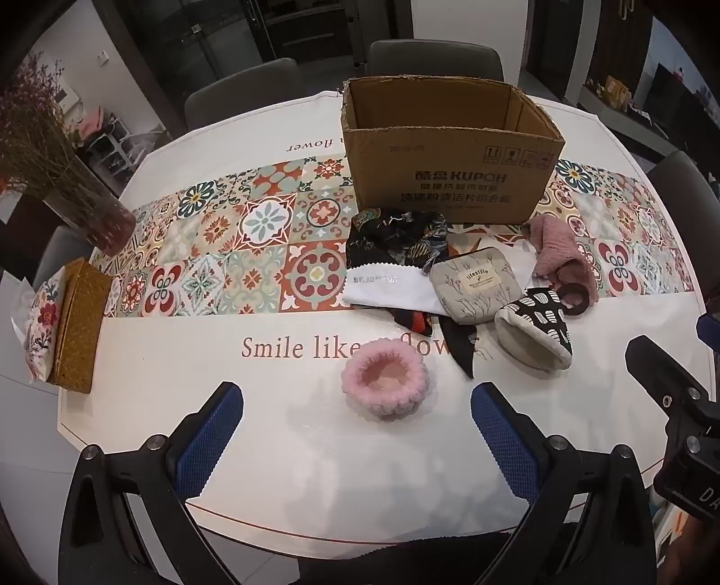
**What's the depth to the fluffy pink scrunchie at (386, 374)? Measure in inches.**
Its depth is about 10.9 in.

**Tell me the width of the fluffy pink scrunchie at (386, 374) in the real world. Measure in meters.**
About 0.075 m, judging by the image.

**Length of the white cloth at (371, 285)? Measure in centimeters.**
Around 9.7 cm, longest side.

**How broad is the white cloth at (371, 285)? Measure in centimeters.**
My estimate is 4.6 cm.

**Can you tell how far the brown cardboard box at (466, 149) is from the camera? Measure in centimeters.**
I'd say 22.3 cm.

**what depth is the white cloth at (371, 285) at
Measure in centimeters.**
Estimated at 29.4 cm.

